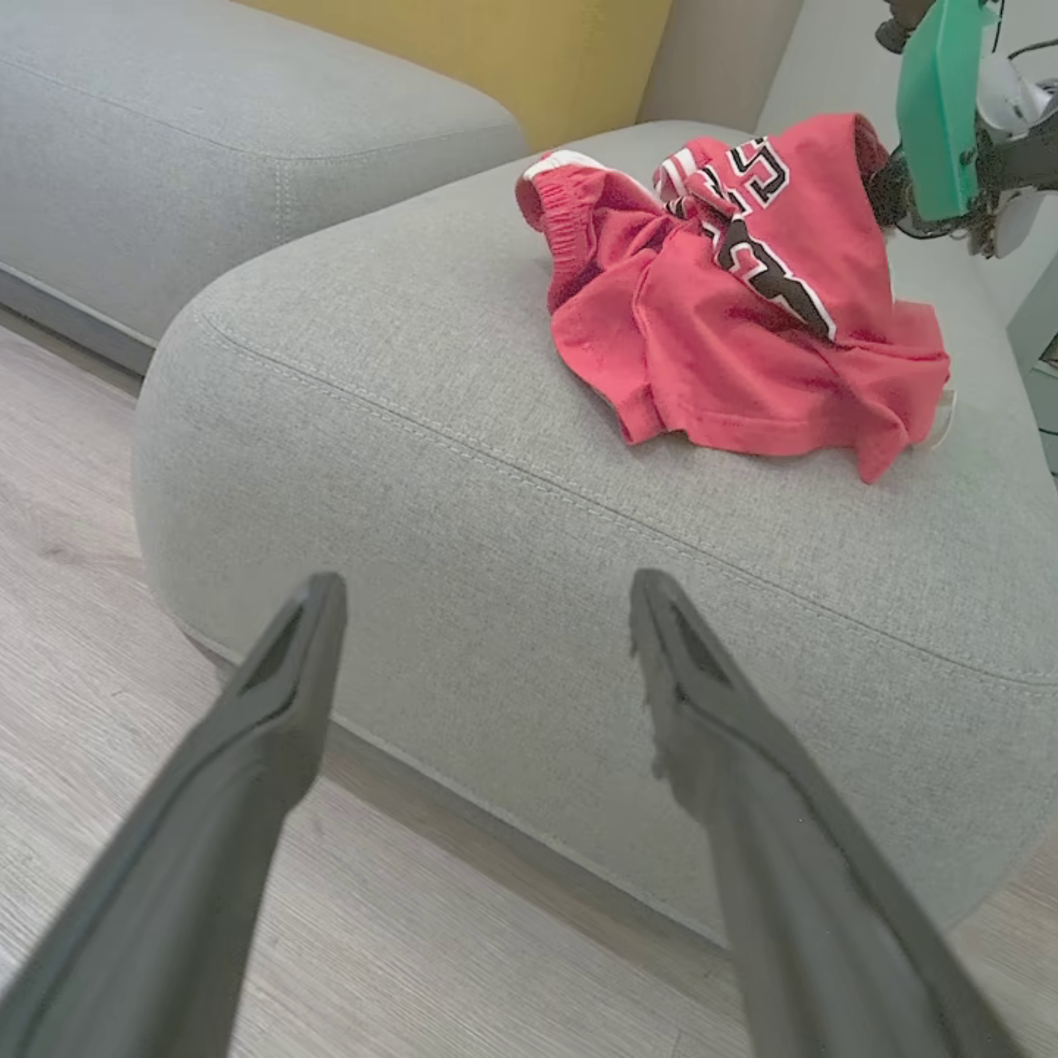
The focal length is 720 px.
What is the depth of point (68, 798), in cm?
50.4
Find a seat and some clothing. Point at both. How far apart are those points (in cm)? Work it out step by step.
Seat: at (451, 428), depth ≈ 35.9 cm
Clothing: at (732, 309), depth ≈ 34.3 cm
Offset in the image plane ≈ 14.6 cm
Depth offset = 35.9 - 34.3 = 1.6 cm
Distance = √(offset in the image plane² + depth offset²) = √(14.6² + 1.6²) = 14.7 cm
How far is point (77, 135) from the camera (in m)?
0.706
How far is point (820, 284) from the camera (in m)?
0.337
